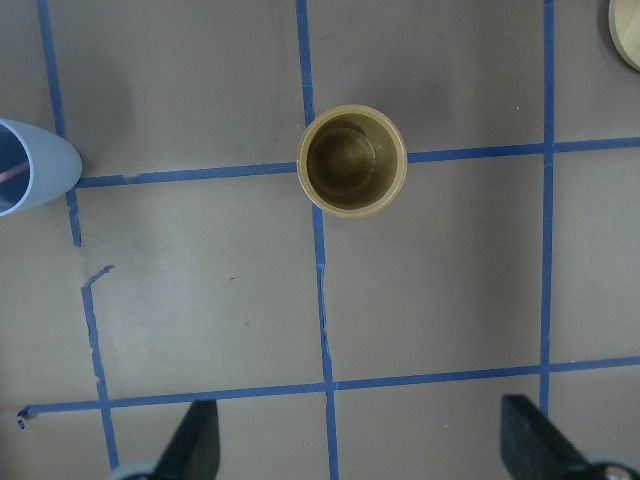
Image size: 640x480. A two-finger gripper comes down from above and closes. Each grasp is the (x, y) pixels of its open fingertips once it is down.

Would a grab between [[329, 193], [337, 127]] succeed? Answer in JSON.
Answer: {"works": false, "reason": "too_narrow"}

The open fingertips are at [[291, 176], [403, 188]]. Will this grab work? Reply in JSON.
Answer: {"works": true}

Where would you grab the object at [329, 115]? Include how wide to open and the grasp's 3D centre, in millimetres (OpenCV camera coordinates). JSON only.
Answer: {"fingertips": [[291, 152], [406, 143]], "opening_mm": 90, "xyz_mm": [18, -70, 360]}

